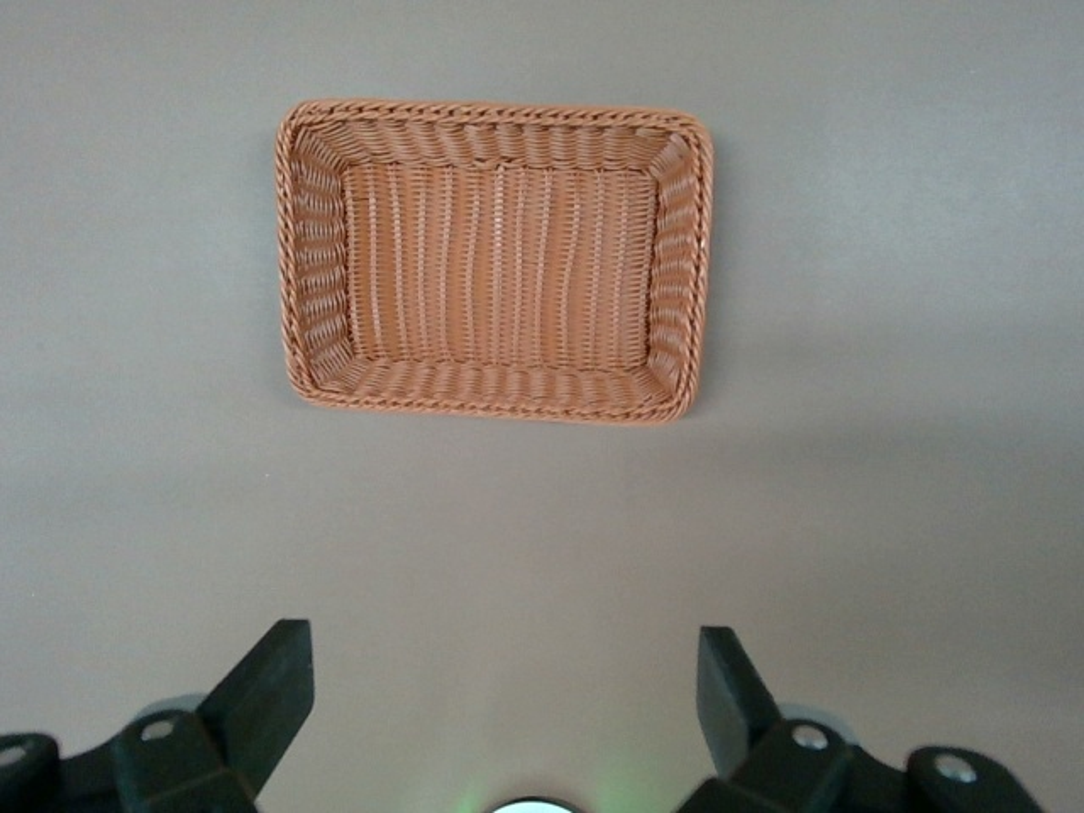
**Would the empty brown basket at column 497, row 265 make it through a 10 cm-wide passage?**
no

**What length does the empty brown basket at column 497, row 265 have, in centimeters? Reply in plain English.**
34.6 cm.

